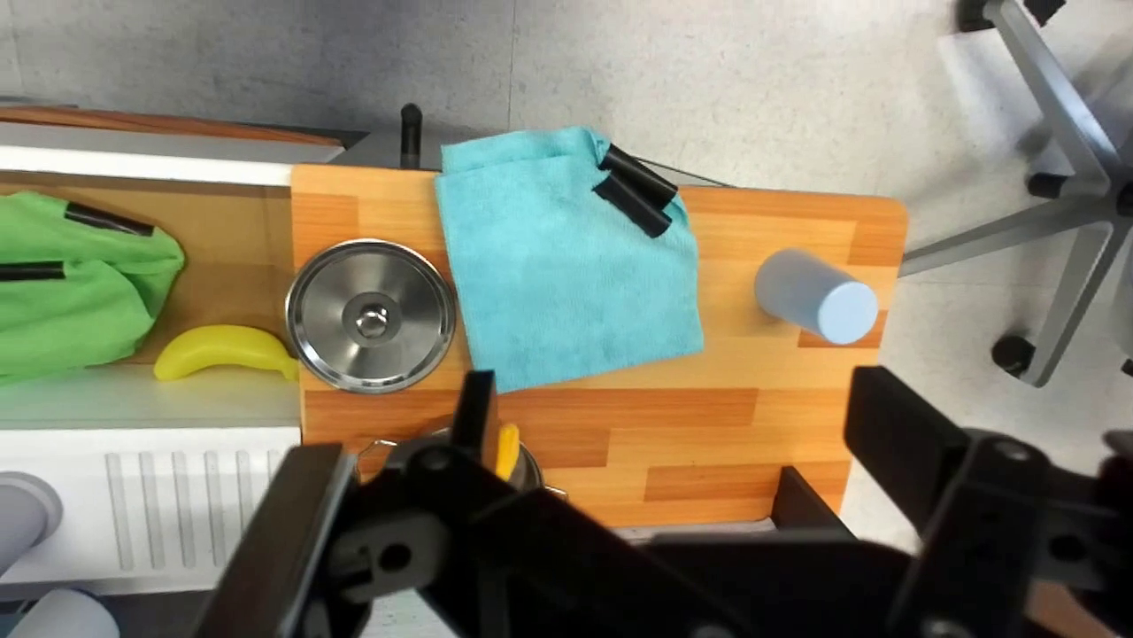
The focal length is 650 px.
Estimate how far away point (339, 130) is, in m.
0.891
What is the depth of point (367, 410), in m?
0.431
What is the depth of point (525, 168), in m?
0.399
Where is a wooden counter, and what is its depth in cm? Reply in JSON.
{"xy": [689, 416], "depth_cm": 48.3}
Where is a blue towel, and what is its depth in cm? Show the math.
Pixel: (575, 275)
Edge pixels: (548, 131), (597, 374)
Apparent size = √((597 − 548)² + (374 − 131)²) = 248 px
Actual size ≈ 16.3 cm
Distance from the camera = focal length × actual size / apparent size = 650 × 16.3 / 248 = 42.7 cm
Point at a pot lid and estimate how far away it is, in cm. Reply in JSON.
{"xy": [372, 316], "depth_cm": 40.5}
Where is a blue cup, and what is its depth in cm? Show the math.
Pixel: (810, 298)
Edge pixels: (758, 269), (872, 325)
Apparent size = √((872 − 758)² + (325 − 269)²) = 127 px
Actual size ≈ 8.1 cm
Distance from the camera = focal length × actual size / apparent size = 650 × 8.1 / 127 = 41.5 cm
